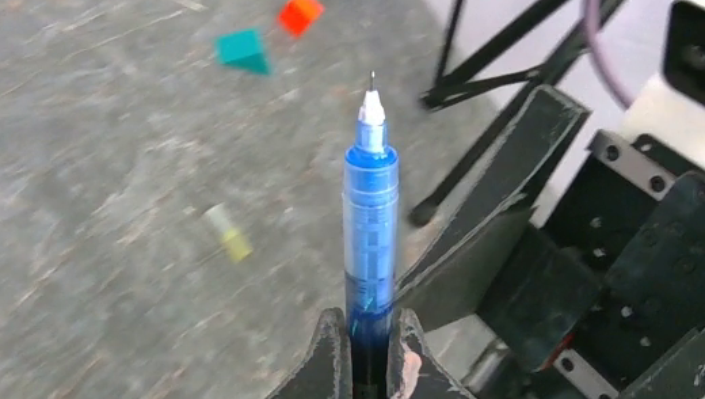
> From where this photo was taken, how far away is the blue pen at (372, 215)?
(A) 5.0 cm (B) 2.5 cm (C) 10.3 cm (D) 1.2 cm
C
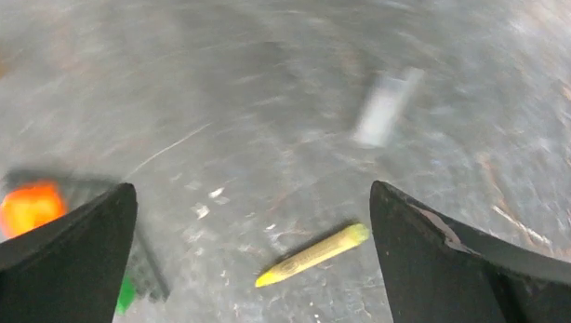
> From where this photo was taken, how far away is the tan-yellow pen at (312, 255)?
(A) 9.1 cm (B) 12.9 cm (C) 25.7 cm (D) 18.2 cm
C
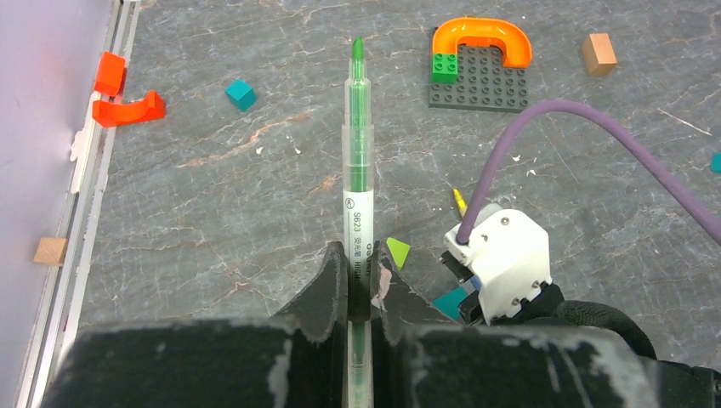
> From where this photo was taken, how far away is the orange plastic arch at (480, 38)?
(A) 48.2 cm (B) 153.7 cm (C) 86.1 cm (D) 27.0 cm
A
